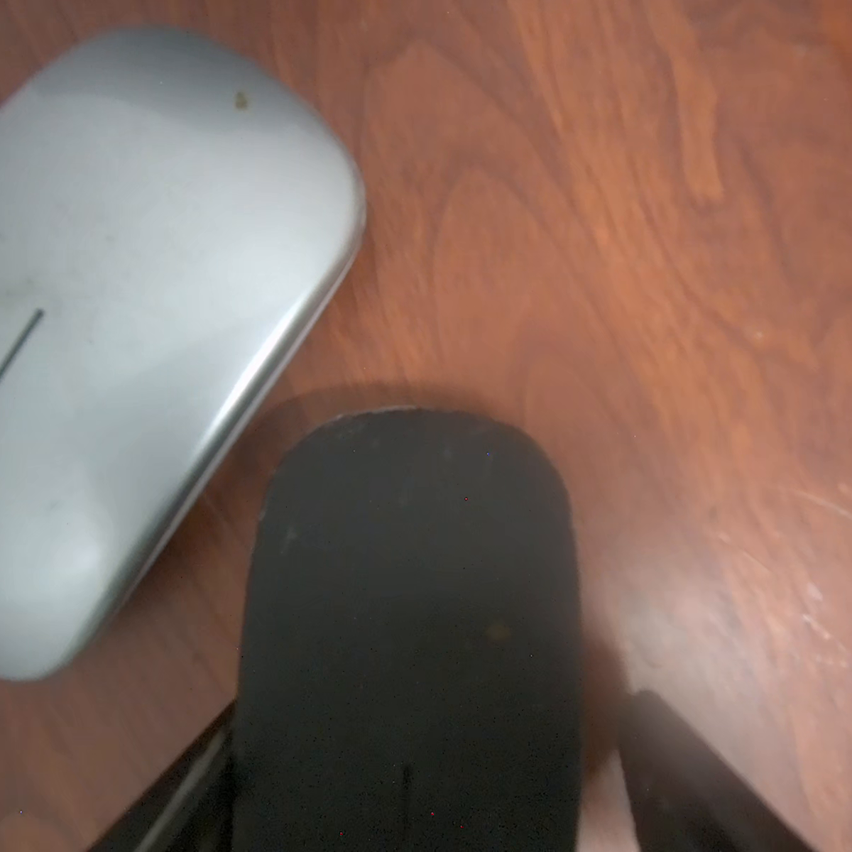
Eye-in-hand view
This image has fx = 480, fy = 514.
Q: Still short of the mouse after the jaws advance 4cm straight ahead?
A: No
Q: Does the end effector need a leftward or rightward shift to align with the mouse?
A: left
Q: In the gripper's frame of reference, is the mouse up or down from the jaws' axis, and how much? I need it in cm.
A: up 8
